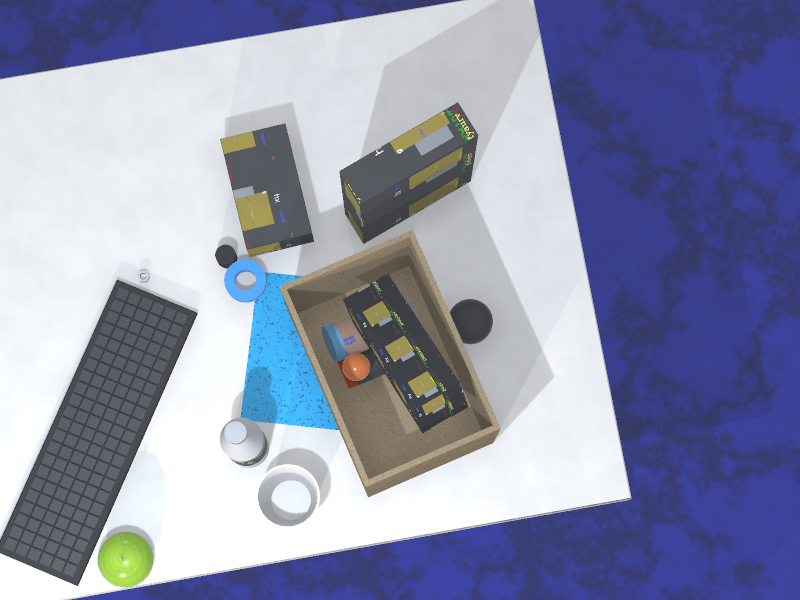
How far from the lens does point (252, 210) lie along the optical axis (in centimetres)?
277.7

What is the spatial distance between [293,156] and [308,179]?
7.0 cm

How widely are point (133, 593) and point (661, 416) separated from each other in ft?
3.33

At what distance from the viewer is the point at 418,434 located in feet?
9.13

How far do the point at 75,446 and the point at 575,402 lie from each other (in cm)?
73.7

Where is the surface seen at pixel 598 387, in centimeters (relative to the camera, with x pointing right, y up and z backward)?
(29.4, -12.9, -279.9)

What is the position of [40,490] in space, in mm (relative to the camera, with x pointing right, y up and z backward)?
(-524, -277, -2757)

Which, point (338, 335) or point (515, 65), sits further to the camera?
point (515, 65)

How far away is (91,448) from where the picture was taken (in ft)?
9.08

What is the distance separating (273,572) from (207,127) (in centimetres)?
94.2

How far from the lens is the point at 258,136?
279.5 centimetres

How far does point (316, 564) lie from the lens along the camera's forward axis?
342.8cm

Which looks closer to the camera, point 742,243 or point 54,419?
point 54,419

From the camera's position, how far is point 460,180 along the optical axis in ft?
9.19

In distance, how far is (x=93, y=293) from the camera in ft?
9.26

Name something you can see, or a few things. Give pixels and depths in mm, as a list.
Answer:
- ball (472,320): 2748 mm
- box (267,190): 2782 mm

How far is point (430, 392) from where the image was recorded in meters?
2.54

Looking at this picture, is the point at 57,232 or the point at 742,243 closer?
the point at 57,232
